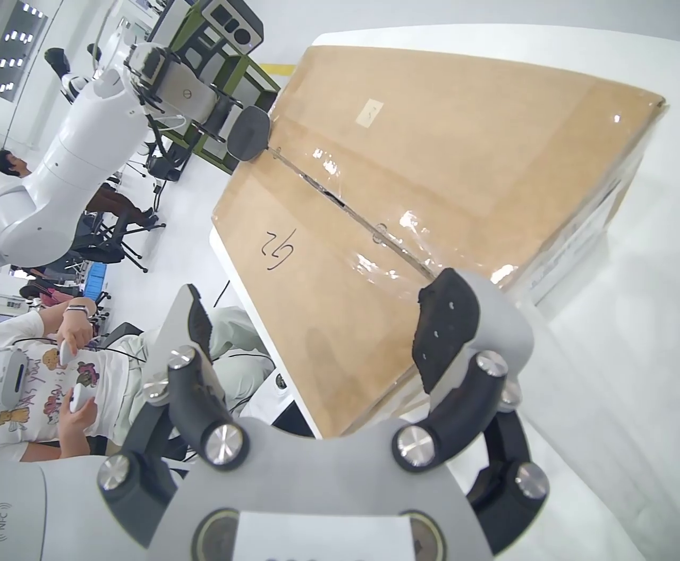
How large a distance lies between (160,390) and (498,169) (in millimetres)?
171

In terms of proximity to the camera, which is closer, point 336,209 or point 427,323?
point 427,323

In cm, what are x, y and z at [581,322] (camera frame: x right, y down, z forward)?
(21.7, 4.3, 19.8)

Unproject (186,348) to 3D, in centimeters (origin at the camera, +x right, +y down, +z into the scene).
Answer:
(-4.7, 2.5, 8.2)

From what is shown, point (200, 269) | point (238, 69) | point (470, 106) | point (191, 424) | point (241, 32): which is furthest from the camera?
point (200, 269)

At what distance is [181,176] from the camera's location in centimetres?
281.2

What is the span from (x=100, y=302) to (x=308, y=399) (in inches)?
184.45

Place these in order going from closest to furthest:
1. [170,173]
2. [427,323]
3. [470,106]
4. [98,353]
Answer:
[427,323]
[470,106]
[98,353]
[170,173]

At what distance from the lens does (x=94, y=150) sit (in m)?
0.328

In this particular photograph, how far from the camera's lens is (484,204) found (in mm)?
124

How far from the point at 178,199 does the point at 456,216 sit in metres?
3.193

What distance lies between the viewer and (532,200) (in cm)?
11.0

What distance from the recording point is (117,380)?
30.66 inches

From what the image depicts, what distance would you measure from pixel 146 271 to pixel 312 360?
3314 mm

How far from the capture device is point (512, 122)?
12.1cm

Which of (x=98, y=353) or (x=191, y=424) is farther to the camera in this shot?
(x=98, y=353)

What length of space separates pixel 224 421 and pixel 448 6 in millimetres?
1986

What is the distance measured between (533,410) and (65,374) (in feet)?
3.601

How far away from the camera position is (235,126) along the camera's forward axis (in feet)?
0.914

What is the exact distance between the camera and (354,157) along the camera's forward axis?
191 millimetres

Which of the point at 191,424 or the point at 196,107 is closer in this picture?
the point at 191,424

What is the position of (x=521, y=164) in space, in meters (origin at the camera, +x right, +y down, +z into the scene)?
(0.094, -0.053, 0.116)

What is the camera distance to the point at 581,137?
0.100 m
